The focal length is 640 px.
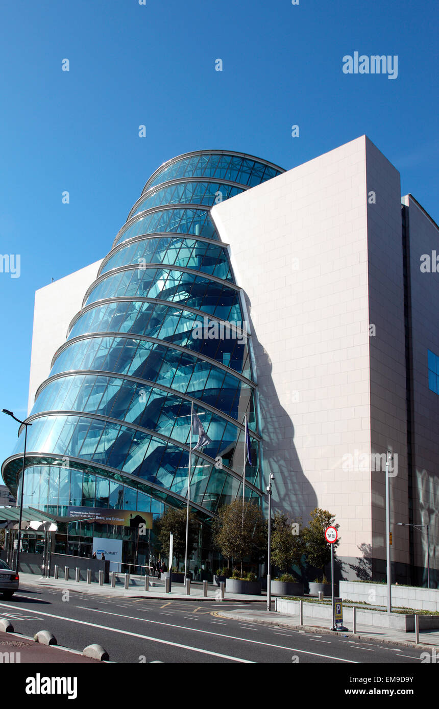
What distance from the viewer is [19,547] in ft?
138

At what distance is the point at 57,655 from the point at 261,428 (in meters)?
38.0

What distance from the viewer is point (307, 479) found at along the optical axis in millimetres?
43250

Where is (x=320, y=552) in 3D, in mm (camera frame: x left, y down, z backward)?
(-6160, 12056, -38719)

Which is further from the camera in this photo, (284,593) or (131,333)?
(131,333)

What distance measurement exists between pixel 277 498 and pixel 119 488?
11.2 metres

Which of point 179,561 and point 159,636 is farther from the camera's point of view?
point 179,561

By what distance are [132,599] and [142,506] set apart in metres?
15.0

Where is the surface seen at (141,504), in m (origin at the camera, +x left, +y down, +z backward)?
(5.40, 10.36, -43.88)

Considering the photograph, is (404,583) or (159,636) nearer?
(159,636)

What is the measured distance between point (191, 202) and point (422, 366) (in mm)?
25956

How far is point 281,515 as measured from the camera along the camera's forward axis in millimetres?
40625

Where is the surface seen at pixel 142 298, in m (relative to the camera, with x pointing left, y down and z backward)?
(6.32, -4.61, -52.06)

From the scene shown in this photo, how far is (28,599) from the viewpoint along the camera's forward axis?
23.9 meters

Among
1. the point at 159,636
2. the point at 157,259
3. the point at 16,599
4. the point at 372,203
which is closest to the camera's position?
the point at 159,636

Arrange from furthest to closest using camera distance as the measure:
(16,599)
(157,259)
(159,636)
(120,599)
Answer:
(157,259)
(120,599)
(16,599)
(159,636)

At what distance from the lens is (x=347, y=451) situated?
134 ft

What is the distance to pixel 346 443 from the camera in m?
41.0

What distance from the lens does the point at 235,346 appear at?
168ft

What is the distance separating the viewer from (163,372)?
157 feet

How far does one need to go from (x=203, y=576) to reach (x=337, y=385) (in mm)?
16215

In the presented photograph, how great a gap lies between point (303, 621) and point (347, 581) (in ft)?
30.0

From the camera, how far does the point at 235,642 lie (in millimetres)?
15648
